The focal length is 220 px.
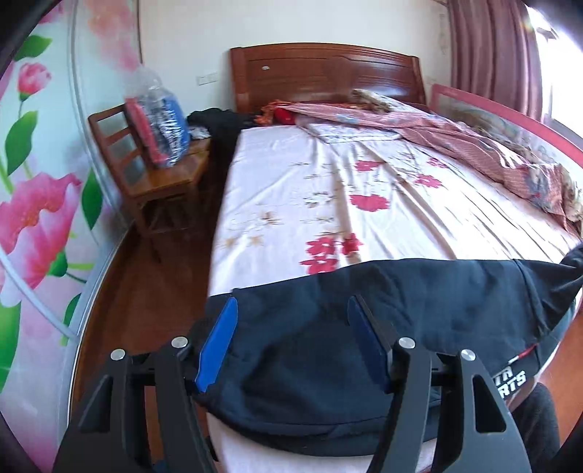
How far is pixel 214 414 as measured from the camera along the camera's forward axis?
167 mm

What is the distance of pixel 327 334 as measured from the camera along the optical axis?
233 mm

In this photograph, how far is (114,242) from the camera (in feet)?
3.355

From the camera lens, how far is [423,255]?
364 millimetres

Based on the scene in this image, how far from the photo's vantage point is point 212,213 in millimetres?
1084

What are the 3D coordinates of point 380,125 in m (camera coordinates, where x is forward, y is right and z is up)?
(1.020, 0.488, 0.635)

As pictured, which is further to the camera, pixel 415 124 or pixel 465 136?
pixel 415 124

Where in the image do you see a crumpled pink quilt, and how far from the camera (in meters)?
(456, 135), 0.780 meters

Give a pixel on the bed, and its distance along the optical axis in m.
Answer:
(328, 189), 0.561 m

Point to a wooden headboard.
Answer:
(324, 73)

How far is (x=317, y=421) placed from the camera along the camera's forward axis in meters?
0.160

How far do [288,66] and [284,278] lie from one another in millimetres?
1781

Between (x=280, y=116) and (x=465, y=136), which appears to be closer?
(x=465, y=136)

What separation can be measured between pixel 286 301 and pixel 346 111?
1.254 metres

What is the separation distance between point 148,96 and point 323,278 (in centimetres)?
113.5

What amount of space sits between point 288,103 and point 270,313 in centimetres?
135.0

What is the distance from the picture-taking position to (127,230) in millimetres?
1147

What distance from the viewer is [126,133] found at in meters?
0.799

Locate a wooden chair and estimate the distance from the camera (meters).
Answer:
(157, 182), 0.856 meters

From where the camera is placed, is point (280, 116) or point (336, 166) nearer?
point (336, 166)

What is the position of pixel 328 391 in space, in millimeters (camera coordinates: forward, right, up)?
(183, 37, -146)
